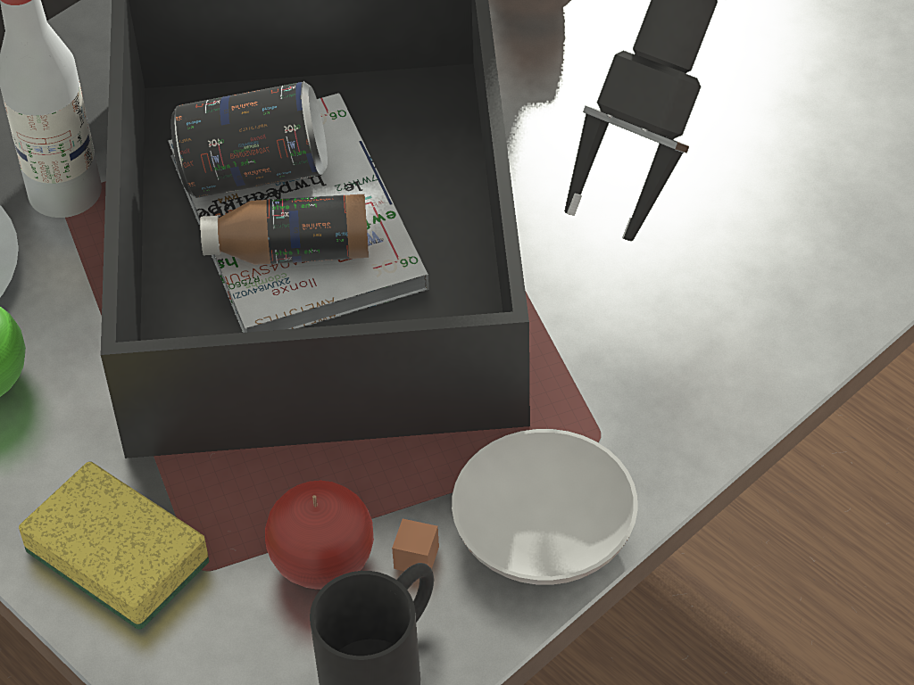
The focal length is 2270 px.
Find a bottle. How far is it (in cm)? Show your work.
Position in the image: (290, 230)
Endpoints: (201, 236), (366, 225)
Size in pixels = sqrt((366 - 201)^2 + (236 - 225)^2) = 165 px
Physical size: about 12.7 cm
Depth = focal length * physical size / size in pixels = 2270 * 12.7 / 165 = 174.7 cm
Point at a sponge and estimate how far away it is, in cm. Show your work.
Position in the image: (114, 544)
Endpoints: (49, 498), (180, 589)
Size in pixels = sqrt((180 - 49)^2 + (589 - 498)^2) = 160 px
Physical size: about 11.8 cm
Depth = focal length * physical size / size in pixels = 2270 * 11.8 / 160 = 167.4 cm
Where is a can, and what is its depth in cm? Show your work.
Position in the image: (249, 140)
Endpoints: (174, 154), (322, 126)
Size in pixels = sqrt((322 - 174)^2 + (154 - 126)^2) = 151 px
Physical size: about 11.8 cm
Depth = focal length * physical size / size in pixels = 2270 * 11.8 / 151 = 177.4 cm
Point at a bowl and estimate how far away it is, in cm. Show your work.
Position in the image: (544, 506)
Endpoints: (452, 507), (636, 507)
Size in pixels = 636 - 452 = 184 px
Physical size: about 13.0 cm
Depth = focal length * physical size / size in pixels = 2270 * 13.0 / 184 = 160.4 cm
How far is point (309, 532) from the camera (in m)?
1.55
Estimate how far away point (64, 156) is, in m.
1.78
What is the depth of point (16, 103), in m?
1.74
